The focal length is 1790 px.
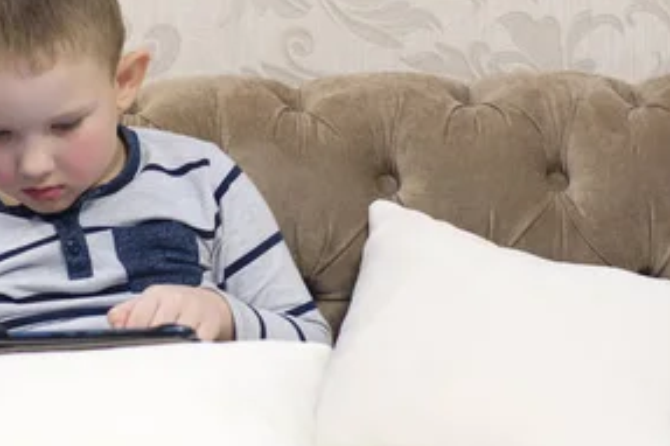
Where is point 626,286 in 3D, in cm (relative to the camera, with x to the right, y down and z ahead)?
(29, 6, 180)

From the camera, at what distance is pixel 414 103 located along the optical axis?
6.51ft

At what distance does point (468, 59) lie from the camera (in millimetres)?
2198

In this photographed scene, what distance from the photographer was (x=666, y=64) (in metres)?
2.22

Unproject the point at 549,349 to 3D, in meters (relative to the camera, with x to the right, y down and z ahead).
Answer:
(0.20, 0.12, 1.70)

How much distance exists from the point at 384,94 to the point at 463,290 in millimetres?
320

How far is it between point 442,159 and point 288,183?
0.17 meters

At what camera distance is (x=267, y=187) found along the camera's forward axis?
194 centimetres

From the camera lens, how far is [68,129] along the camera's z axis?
170cm

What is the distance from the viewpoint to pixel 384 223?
1.88 metres

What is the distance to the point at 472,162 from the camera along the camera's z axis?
6.45ft

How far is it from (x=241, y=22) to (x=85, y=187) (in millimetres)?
451

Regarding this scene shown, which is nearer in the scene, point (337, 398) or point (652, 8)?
point (337, 398)

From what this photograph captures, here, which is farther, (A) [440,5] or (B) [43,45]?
(A) [440,5]

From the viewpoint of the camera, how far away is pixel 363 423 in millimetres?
1664

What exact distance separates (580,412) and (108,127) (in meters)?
0.52

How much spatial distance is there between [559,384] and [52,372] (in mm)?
516

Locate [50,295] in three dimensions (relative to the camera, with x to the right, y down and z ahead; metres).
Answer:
(-0.28, 0.07, 1.78)

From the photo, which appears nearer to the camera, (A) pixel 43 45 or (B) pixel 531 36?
(A) pixel 43 45

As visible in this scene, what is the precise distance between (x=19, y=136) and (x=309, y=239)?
383 mm

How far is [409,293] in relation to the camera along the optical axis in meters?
1.77
